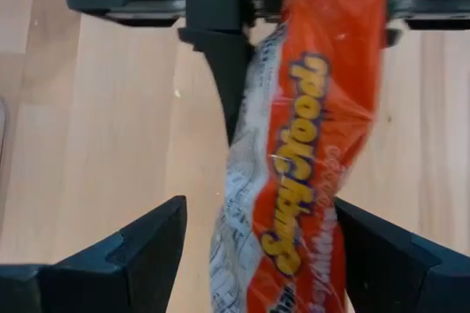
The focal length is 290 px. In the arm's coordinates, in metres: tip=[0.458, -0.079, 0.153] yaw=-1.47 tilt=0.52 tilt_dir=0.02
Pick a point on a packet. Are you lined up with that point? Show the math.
Packet: pixel (296, 154)
Going straight down, the gripper lands at: (253, 206)
Offset right in the image ≈ 0.008 m
Offset up in the image ≈ 0.015 m
Image right, in the arm's axes = (cos(yaw), sin(yaw)) = (cos(-1.47), sin(-1.47)) = (0.101, -0.995)
Image up, in the arm's axes = (-sin(yaw), cos(yaw)) = (0.995, 0.101)
Move = offset right × image right + offset up × image up = 0.008 × (0.101, -0.995) + 0.015 × (0.995, 0.101) = (0.016, -0.006) m
Goal = tip + move = (0.458, -0.079) + (0.016, -0.006) = (0.474, -0.085) m
Distance to move = √(0.016² + (-0.006)²) = 0.017 m
Lined up (within 0.02 m)? 0.017 < 0.02, so yes
